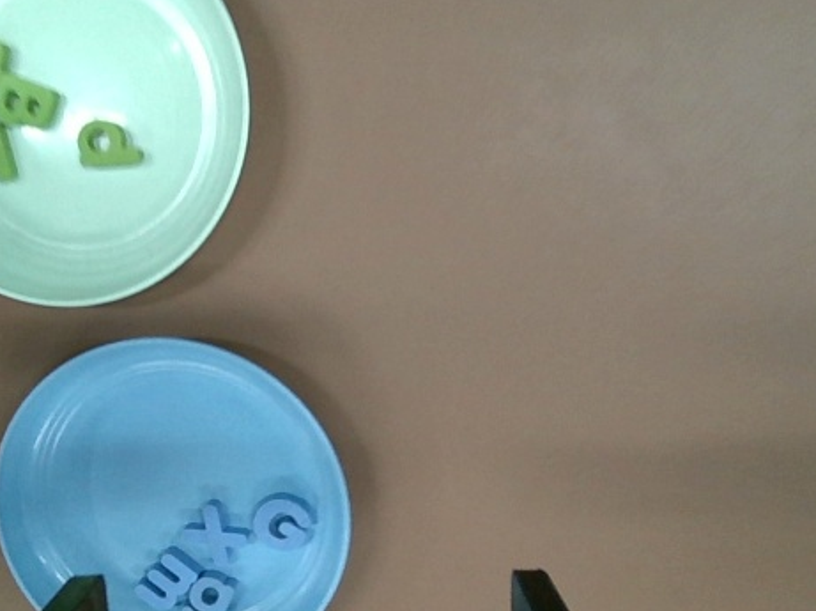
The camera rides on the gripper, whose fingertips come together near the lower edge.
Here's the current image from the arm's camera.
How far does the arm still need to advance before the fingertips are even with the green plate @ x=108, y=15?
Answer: About 21.0 centimetres, forward only.
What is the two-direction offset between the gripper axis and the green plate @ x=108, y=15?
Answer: Needs 11.5 centimetres to the left and 19.9 centimetres up to point at the green plate @ x=108, y=15.
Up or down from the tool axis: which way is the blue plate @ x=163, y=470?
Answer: For pointing at the blue plate @ x=163, y=470, the required vertical shift in the end effector's frame is down.
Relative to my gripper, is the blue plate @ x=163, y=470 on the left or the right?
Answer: Left, no doubt.
